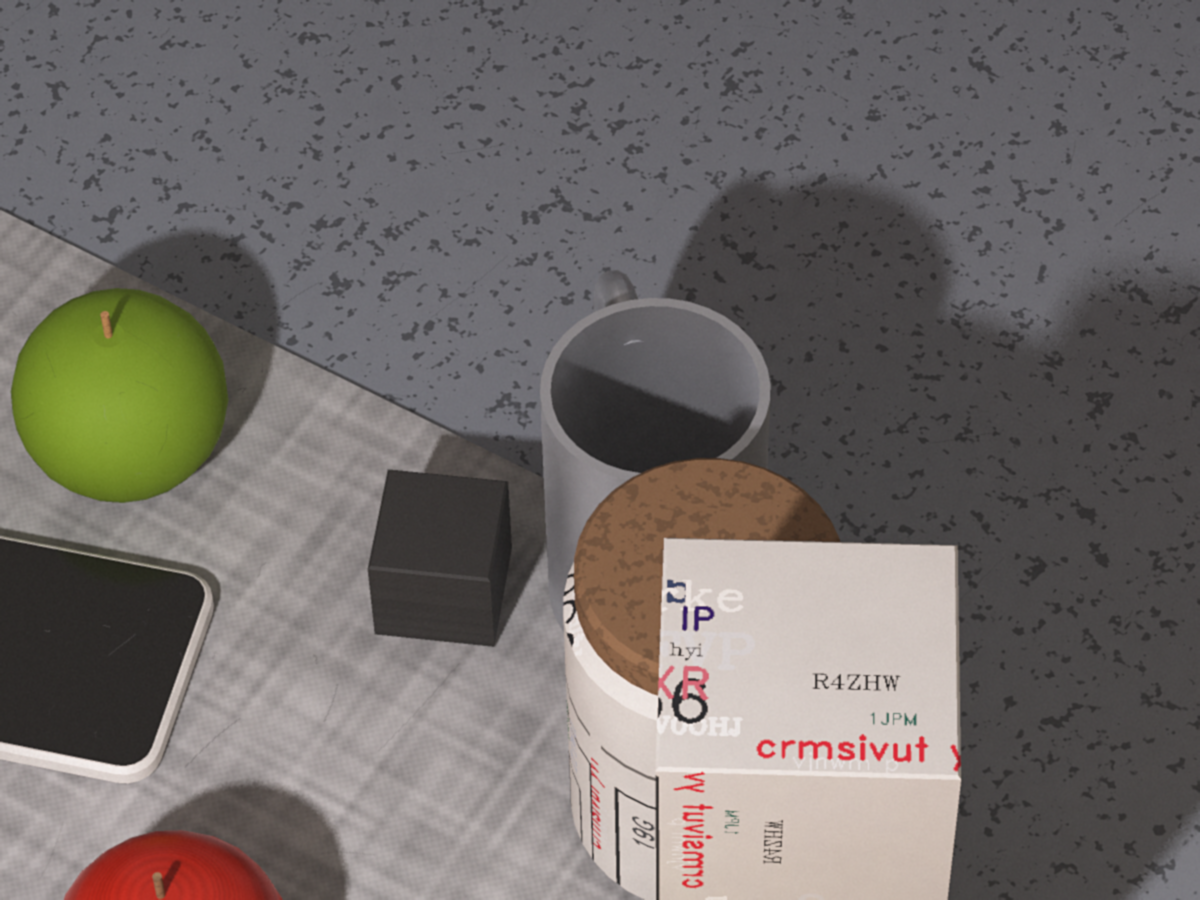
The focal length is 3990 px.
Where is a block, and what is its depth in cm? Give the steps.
Position in the image: (440, 557)
Edge pixels: (431, 639), (448, 475)
Size in the image = √((448 - 431)² + (639 - 475)²) = 165 px
Actual size ≈ 5.0 cm
Depth = focal length · actual size / size in the image = 3990 · 5.0 / 165 = 120.9 cm
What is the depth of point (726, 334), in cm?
115.9
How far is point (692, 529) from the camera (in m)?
1.085
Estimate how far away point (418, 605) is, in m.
1.200
